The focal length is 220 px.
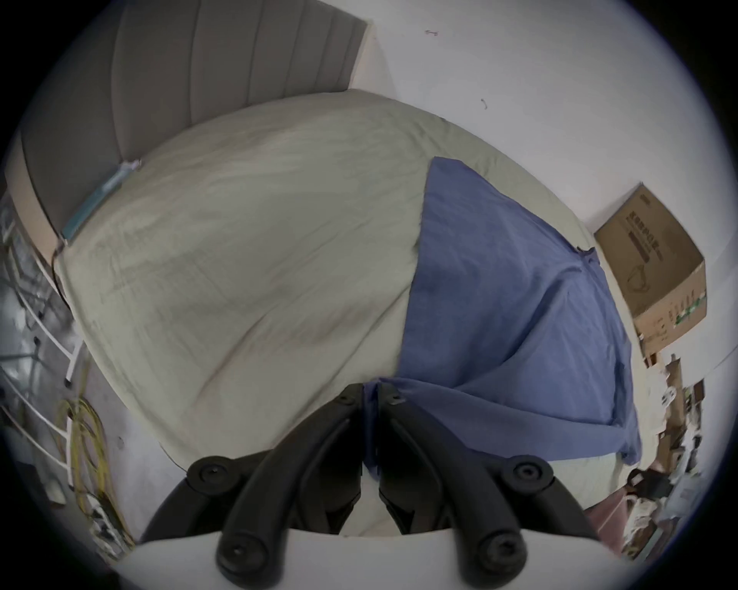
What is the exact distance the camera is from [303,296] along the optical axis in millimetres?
136

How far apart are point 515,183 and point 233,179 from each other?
0.63 meters

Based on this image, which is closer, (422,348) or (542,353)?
(422,348)

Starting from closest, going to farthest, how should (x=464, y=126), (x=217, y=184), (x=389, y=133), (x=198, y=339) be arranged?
(x=198, y=339), (x=217, y=184), (x=389, y=133), (x=464, y=126)

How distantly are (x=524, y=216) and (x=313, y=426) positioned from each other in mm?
431

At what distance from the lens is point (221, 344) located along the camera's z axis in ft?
0.35

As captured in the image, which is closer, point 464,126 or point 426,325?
point 426,325

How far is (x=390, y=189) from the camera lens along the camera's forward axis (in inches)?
9.05

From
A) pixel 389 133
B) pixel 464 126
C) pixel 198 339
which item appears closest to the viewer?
pixel 198 339

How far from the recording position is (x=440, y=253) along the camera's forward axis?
0.644 feet

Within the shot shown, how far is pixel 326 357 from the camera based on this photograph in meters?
0.12

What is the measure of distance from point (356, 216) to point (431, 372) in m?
0.14

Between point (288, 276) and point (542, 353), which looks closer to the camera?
point (288, 276)

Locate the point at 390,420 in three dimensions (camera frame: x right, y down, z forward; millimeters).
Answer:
(8, 48, 76)

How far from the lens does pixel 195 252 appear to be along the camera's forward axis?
12.7cm

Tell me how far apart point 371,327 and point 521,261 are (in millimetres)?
227

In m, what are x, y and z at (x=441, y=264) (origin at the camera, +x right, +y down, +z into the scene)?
(0.065, -0.029, 0.189)

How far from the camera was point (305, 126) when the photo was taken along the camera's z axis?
284 mm

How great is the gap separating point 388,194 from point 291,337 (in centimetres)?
18.2

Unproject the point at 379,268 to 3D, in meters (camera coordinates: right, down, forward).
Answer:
(0.008, -0.021, 0.165)

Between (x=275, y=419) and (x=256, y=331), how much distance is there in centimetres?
5.1

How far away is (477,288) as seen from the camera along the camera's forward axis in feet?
0.63

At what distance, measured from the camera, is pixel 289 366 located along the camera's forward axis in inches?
4.45
